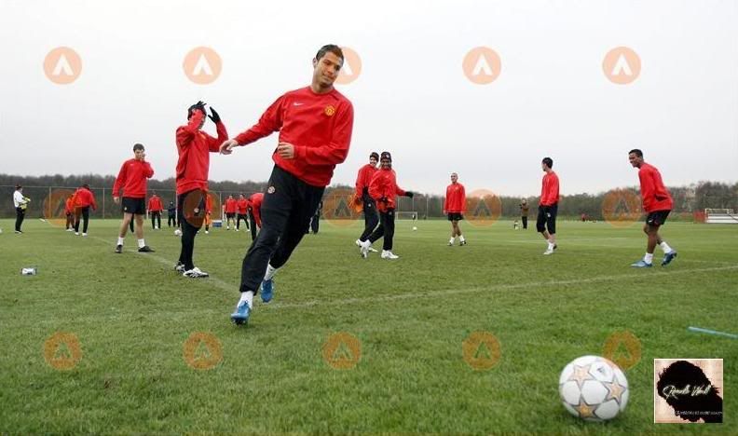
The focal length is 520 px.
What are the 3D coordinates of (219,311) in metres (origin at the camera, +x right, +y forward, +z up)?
(-1.33, 4.62, -0.83)

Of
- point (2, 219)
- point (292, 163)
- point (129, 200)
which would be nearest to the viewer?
point (292, 163)

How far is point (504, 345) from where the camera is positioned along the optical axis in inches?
134

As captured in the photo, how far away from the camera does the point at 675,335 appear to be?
363 centimetres

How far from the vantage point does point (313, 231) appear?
2155 cm

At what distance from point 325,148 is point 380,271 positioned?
394 cm

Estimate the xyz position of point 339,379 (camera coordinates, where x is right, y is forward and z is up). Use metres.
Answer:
(-0.15, 2.72, -0.85)

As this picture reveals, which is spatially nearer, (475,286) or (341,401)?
(341,401)

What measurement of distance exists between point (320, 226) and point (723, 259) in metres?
24.0

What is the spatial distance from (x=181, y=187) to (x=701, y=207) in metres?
64.2

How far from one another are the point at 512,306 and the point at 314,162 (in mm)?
2271

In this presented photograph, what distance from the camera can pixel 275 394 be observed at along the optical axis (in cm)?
251

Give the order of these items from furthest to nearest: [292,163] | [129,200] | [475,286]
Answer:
1. [129,200]
2. [475,286]
3. [292,163]

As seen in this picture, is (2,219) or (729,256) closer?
(729,256)

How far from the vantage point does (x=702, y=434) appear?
82.7 inches

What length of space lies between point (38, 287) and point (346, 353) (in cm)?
439

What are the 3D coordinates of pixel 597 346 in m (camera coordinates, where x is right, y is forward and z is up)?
(1.49, 3.38, -0.83)

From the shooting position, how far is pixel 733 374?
2.79 m

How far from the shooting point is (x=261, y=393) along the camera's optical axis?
2527mm

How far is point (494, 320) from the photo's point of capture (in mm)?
4172

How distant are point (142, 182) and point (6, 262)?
109 inches

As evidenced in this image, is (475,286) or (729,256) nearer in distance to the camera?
(475,286)

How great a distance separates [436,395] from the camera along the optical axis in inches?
98.5
